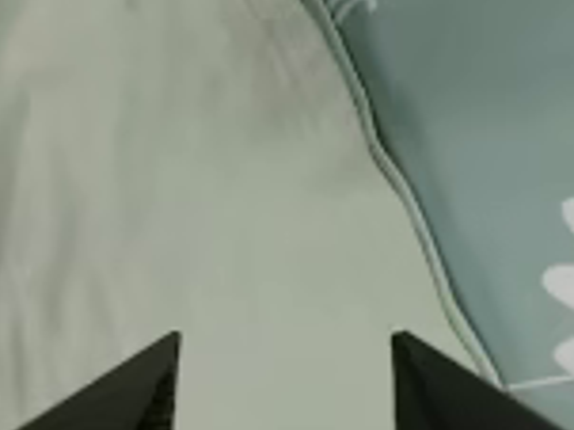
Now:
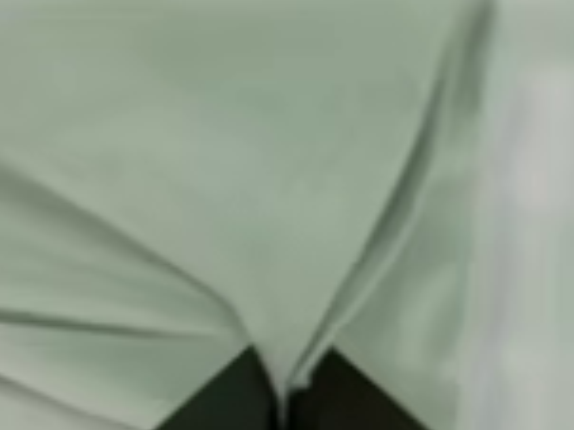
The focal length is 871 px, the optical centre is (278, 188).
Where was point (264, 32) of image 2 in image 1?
out of view
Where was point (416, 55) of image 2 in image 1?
out of view
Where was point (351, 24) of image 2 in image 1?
out of view
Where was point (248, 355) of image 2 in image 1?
on the gripper
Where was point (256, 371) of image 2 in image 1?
on the gripper
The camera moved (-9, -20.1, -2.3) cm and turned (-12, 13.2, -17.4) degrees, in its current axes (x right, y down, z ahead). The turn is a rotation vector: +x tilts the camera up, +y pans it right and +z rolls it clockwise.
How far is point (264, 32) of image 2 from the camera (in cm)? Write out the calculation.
Match in image 1: out of view, so can't triangulate
Depth by eye ≈ 25.5 cm
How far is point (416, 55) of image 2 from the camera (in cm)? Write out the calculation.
Match in image 1: out of view, so can't triangulate
Depth by eye ≈ 23.7 cm
